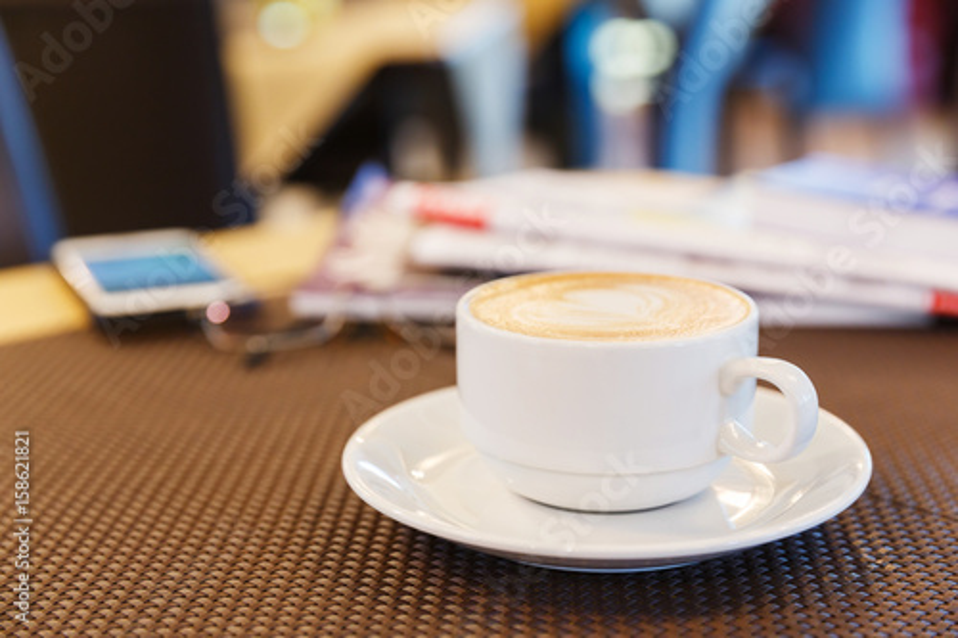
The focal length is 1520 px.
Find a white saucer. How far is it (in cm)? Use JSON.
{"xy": [550, 537], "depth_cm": 44.6}
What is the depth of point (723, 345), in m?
0.441
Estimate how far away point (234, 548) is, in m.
0.461
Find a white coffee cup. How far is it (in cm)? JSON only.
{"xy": [617, 387], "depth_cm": 43.5}
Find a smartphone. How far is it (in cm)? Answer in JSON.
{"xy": [144, 273], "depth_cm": 74.4}
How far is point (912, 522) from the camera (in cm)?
46.8
